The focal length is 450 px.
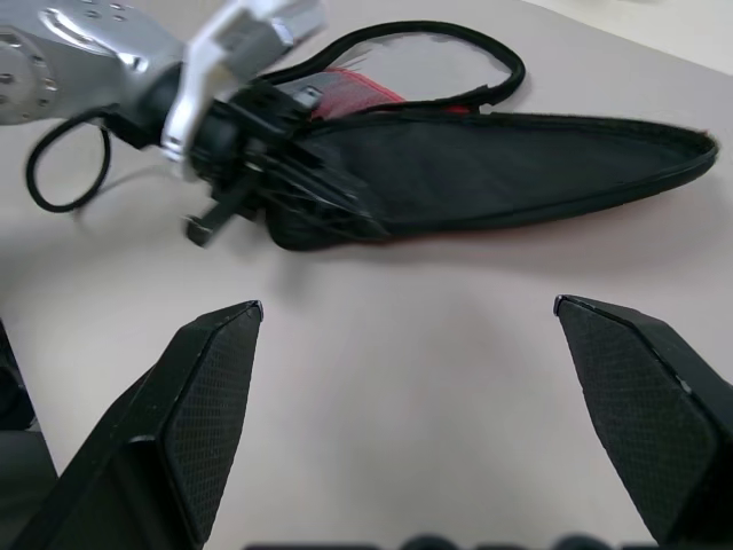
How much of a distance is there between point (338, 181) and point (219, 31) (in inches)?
3.64

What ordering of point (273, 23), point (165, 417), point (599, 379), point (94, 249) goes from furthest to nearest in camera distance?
point (94, 249)
point (273, 23)
point (599, 379)
point (165, 417)

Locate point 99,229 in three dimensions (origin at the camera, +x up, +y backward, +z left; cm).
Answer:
(3.0, -29.7, 17.3)

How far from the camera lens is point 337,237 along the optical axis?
265mm

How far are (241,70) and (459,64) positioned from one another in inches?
10.22

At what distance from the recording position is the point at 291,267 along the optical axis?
0.27 metres

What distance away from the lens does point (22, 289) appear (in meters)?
0.27

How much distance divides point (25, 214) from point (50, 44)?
0.14 m

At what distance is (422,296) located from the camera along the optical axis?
0.817ft

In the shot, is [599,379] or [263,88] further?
[263,88]

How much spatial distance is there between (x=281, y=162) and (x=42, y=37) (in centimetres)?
12.4

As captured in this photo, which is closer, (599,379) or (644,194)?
(599,379)

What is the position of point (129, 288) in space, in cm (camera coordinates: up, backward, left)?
(-0.8, -26.8, 13.7)

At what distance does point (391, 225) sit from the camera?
0.25 meters

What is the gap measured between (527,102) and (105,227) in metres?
0.33

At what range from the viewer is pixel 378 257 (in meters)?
0.27

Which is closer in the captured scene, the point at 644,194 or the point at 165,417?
the point at 165,417

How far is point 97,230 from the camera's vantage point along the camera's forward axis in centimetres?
29.6

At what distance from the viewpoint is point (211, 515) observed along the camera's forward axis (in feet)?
0.24

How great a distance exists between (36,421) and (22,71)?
170mm

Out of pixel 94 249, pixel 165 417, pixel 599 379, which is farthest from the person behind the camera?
pixel 94 249

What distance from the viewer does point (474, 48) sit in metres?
0.43

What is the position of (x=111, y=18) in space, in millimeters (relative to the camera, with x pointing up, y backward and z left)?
(137, -240, 133)
